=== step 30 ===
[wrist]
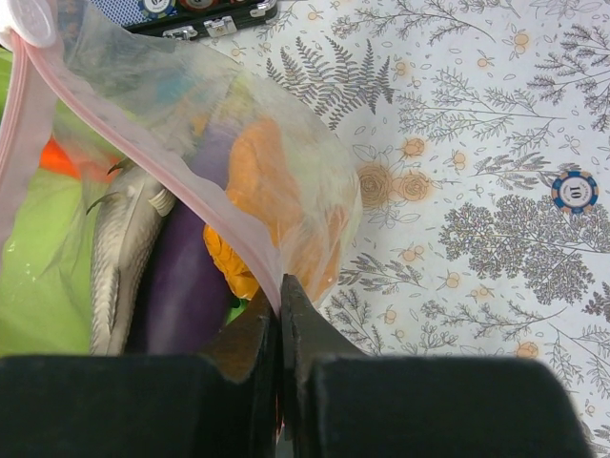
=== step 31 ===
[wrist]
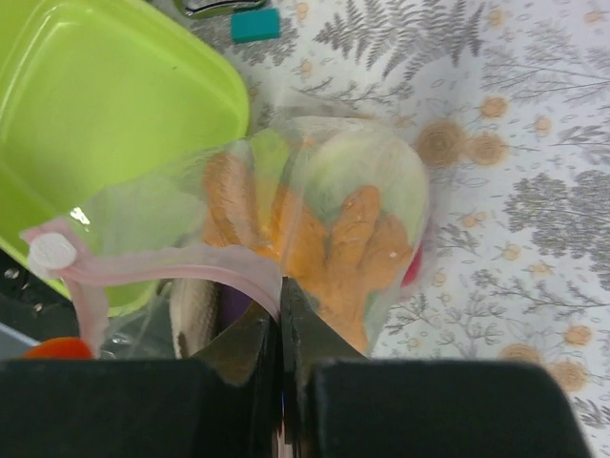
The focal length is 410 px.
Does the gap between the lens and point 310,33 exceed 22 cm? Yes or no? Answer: Yes.
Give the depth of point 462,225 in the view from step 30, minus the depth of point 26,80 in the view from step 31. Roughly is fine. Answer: -8 cm.
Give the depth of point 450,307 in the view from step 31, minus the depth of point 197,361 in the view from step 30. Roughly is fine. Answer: 37 cm.
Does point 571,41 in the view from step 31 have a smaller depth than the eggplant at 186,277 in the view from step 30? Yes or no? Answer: No.
